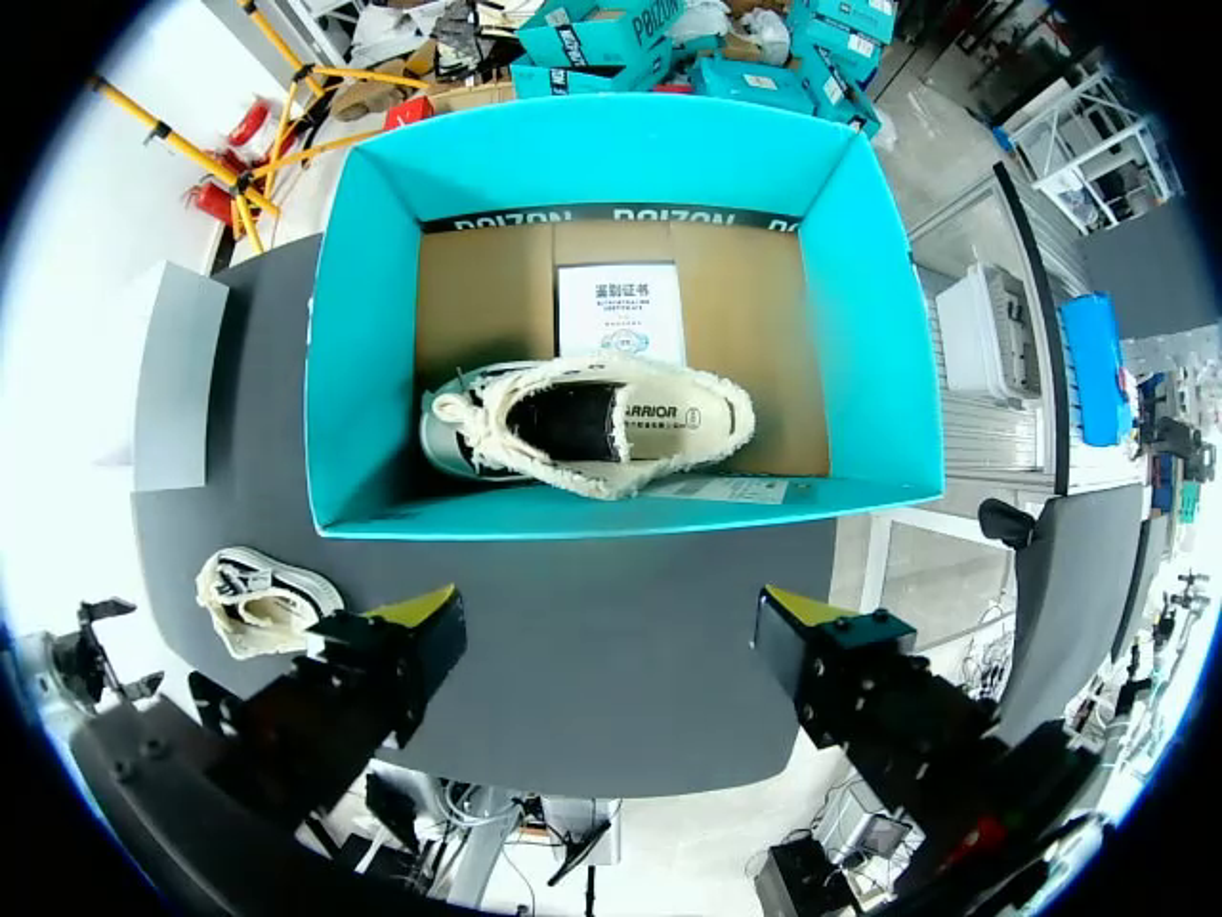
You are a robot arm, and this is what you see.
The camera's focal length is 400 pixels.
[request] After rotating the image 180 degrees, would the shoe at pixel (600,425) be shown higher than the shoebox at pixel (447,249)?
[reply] yes
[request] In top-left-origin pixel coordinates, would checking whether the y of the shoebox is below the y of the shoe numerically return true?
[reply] yes
